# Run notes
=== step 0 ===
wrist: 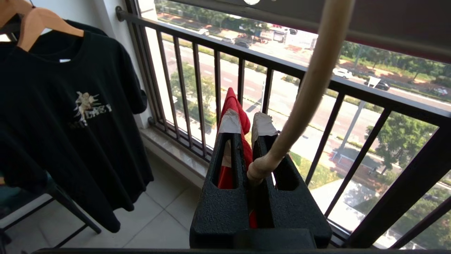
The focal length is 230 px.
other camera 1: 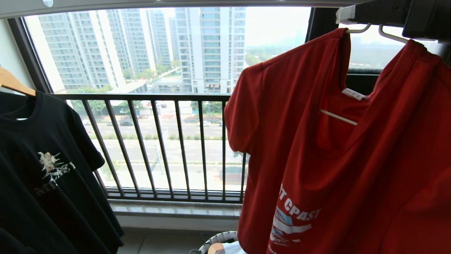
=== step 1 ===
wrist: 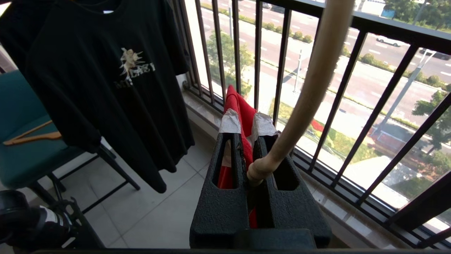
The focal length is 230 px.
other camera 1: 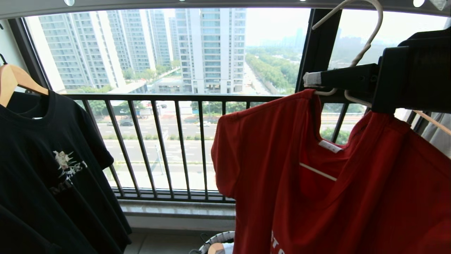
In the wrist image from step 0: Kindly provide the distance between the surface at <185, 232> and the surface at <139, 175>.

About 64.5 cm.

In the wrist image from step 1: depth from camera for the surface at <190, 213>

About 136.2 cm.

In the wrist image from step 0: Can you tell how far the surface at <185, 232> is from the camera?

About 135.1 cm.

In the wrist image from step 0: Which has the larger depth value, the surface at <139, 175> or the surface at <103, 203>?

The surface at <139, 175>.

